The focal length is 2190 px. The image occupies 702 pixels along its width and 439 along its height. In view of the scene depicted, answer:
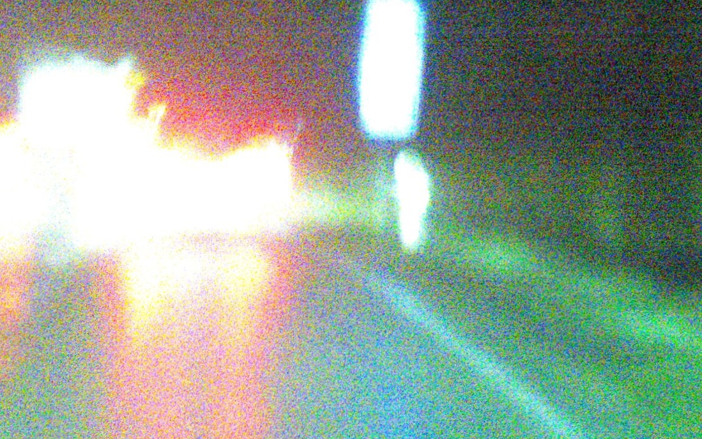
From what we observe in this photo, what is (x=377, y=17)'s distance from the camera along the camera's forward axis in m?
33.0

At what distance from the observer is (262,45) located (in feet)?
108

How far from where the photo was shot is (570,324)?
1674 centimetres

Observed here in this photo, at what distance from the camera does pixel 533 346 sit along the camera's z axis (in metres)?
14.8

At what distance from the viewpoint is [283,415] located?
36.9 ft

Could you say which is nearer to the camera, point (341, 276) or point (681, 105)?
point (341, 276)

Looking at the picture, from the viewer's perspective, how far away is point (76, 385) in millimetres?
12319

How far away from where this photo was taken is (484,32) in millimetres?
32669

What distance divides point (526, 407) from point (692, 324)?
4883mm

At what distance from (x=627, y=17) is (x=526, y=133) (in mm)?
2289

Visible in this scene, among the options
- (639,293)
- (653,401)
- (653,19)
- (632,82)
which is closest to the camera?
(653,401)

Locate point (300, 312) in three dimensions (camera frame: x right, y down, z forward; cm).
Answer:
(-76, 138, 3301)

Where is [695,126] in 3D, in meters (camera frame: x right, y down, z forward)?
(5.77, -1.54, 36.82)

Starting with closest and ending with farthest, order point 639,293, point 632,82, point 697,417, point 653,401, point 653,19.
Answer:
1. point 697,417
2. point 653,401
3. point 639,293
4. point 632,82
5. point 653,19

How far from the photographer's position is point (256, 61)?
3290cm

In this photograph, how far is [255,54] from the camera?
3279 cm

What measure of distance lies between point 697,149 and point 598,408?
82.3 feet

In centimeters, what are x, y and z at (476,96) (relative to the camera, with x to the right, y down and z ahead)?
(188, -184, 3293)

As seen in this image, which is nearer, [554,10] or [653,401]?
[653,401]

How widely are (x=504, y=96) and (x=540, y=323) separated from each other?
16400 mm

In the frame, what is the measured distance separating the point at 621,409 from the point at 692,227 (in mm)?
25159

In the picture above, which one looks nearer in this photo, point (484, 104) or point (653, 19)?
point (484, 104)

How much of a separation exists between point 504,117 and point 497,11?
5.22 ft
